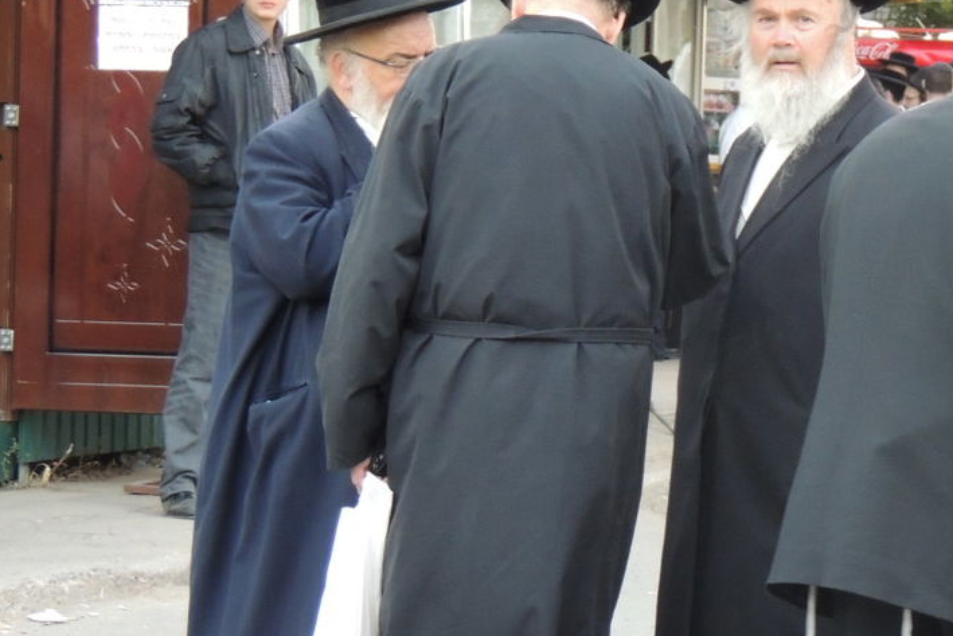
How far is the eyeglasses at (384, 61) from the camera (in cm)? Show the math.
Endpoints: (344, 53), (430, 53)
True span ≈ 15.4 cm
Apparent span = 430 - 344 = 86 px
Focal length ≈ 4880 px
Depth = focal length · true span / apparent span = 4880 · 15.4 / 86 = 873.9 cm
